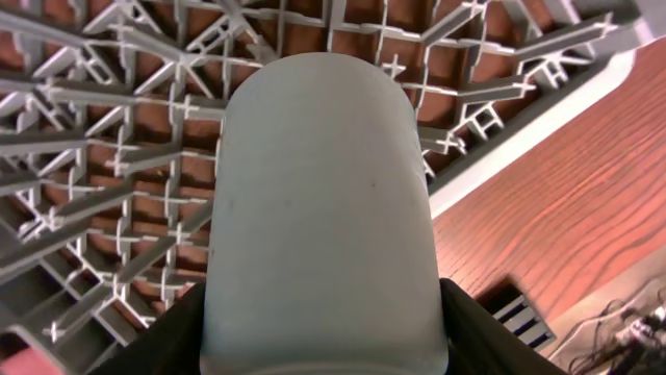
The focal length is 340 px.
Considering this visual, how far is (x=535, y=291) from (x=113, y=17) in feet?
1.41

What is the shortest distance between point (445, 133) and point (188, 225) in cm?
16.4

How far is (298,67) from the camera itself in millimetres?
99

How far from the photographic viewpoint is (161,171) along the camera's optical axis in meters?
0.28

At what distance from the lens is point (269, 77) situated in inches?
3.95

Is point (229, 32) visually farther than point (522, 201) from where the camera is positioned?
No

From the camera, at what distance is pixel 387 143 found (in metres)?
0.09

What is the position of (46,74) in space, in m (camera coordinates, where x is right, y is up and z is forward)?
(-0.217, 0.085, 0.256)

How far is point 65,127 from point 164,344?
0.28m

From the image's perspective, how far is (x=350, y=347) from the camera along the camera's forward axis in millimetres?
64

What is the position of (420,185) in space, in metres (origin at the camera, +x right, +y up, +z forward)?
(0.026, 0.000, 0.097)

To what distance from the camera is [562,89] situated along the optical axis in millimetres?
262

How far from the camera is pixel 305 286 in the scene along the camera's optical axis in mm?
69

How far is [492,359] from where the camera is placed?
69mm

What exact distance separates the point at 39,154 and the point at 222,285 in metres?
0.29

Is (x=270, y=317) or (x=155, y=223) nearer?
(x=270, y=317)

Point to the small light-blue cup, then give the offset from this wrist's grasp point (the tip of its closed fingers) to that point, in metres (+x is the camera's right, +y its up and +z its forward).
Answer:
(324, 208), offset (-0.001, 0.030, -0.018)

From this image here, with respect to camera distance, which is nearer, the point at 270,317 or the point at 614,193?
the point at 270,317
